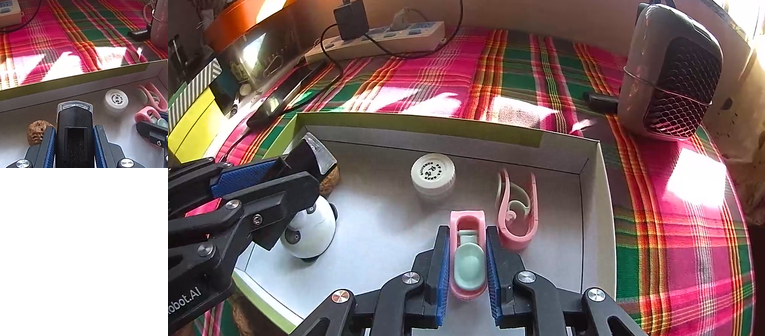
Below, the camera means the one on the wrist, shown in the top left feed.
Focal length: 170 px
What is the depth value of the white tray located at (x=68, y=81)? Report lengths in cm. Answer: 17.6 cm.
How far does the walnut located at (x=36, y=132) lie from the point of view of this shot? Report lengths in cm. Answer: 13.8 cm.
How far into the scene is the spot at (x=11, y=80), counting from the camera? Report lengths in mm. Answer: 201 mm.
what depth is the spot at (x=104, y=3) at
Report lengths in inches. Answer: 16.6 in.
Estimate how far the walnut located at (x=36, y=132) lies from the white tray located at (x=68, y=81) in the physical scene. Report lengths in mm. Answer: 62 mm.
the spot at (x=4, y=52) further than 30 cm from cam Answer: No.
